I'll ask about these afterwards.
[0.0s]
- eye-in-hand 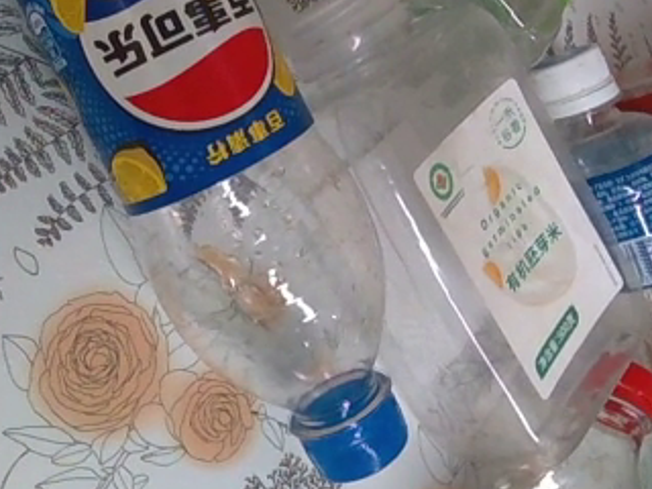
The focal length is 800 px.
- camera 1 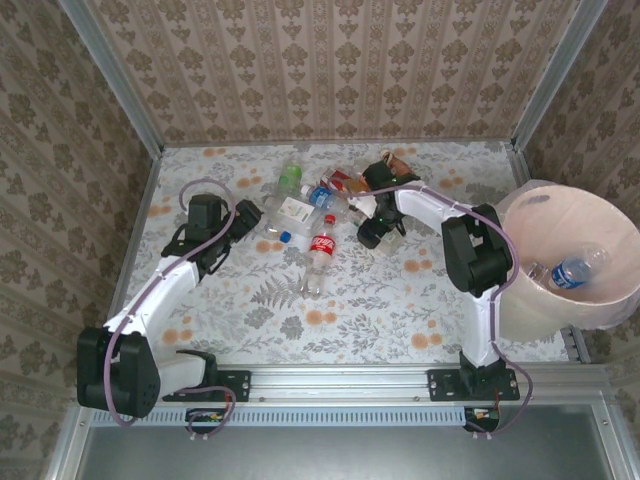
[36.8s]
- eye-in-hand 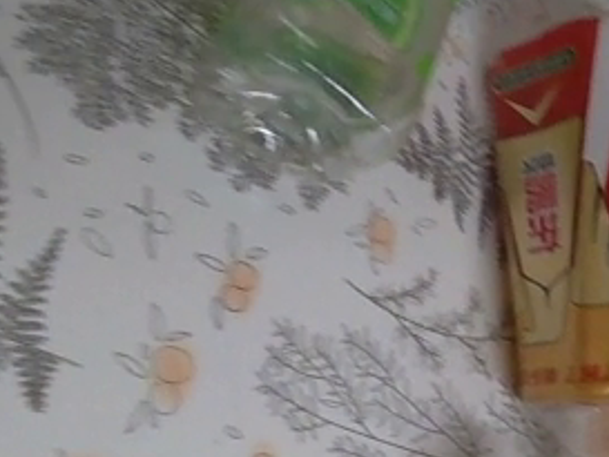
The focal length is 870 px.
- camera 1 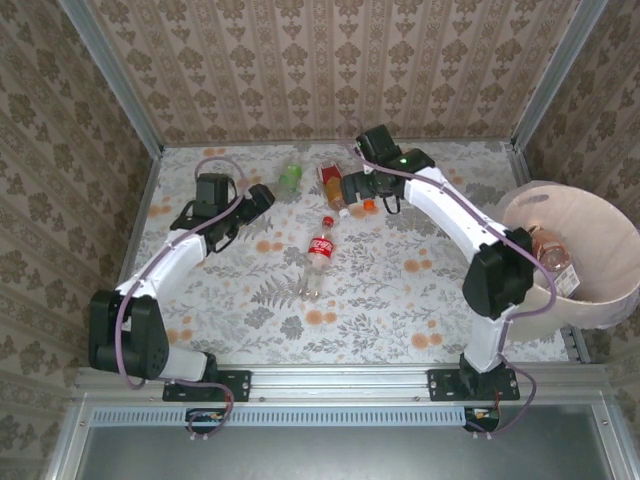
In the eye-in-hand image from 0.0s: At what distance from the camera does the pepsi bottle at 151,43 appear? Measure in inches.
7.1 inches
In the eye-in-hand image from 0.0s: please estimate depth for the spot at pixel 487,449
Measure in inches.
10.8 inches
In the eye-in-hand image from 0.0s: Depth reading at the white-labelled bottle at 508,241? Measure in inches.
10.2 inches
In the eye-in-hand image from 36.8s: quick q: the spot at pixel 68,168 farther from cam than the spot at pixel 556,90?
no
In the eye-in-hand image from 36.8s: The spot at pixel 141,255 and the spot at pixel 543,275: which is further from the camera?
the spot at pixel 543,275
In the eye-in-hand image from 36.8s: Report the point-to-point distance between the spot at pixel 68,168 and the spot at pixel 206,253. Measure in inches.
1.9 inches
